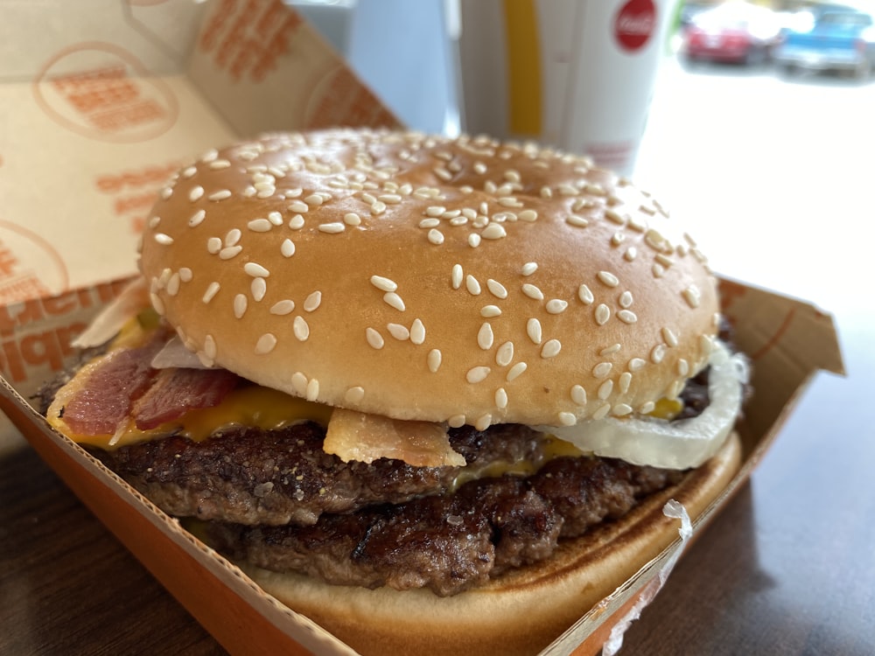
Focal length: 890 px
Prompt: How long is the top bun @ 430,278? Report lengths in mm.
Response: ~101mm

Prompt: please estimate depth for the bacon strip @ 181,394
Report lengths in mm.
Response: ~161mm

